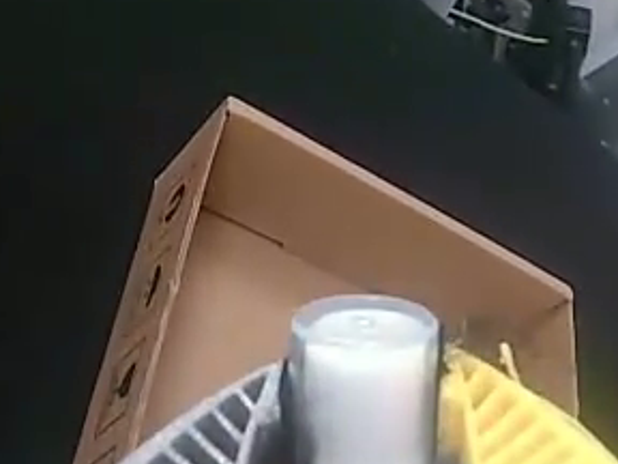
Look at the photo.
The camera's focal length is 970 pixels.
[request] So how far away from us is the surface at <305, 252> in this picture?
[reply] roughly 36.9 cm
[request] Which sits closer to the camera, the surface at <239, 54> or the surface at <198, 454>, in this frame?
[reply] the surface at <198, 454>
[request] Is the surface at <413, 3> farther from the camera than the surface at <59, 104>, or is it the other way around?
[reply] the surface at <413, 3>
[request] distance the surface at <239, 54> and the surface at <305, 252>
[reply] roughly 9.3 cm
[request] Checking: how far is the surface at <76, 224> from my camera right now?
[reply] roughly 33.2 cm
